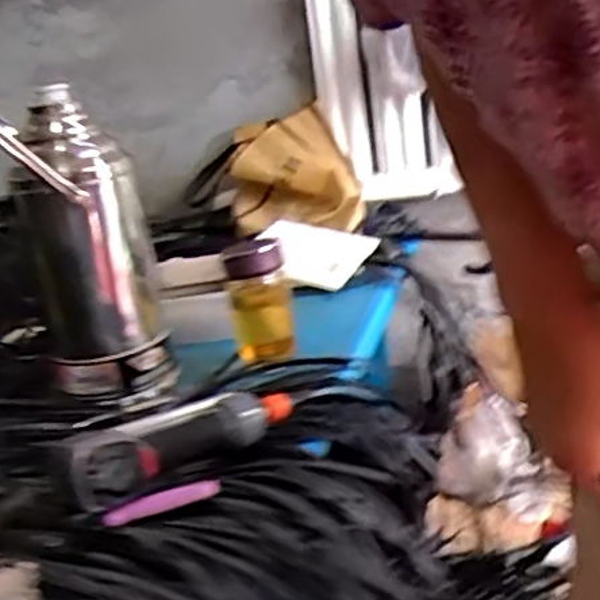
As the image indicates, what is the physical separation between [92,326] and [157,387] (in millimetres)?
111

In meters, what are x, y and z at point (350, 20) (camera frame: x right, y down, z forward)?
(0.090, -0.496, 1.427)

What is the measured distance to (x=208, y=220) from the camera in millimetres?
1533

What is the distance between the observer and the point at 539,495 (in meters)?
1.273

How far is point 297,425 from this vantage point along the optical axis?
814 millimetres

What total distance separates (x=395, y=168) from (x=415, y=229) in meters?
0.125

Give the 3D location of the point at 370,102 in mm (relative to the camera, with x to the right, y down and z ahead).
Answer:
(130, -362, 1466)

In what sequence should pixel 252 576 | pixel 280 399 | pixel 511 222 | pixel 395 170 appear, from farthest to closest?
pixel 395 170
pixel 280 399
pixel 252 576
pixel 511 222

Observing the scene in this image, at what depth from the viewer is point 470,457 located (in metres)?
1.323

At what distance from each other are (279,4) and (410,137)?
0.348 meters

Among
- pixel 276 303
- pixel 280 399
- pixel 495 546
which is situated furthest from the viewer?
pixel 495 546

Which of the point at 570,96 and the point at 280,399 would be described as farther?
the point at 280,399

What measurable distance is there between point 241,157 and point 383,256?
1.002 feet

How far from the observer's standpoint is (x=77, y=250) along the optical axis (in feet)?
3.043

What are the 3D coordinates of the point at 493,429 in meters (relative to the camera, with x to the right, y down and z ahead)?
(0.333, 0.222, 1.351)

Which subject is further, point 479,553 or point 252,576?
point 479,553

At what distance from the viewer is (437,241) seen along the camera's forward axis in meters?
1.431

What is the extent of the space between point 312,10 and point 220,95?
9.91 inches

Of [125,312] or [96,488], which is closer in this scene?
[96,488]

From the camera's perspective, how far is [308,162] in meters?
1.371

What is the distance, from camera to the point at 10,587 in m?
0.435

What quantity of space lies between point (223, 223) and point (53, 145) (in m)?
0.597

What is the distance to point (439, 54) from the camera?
0.893 feet
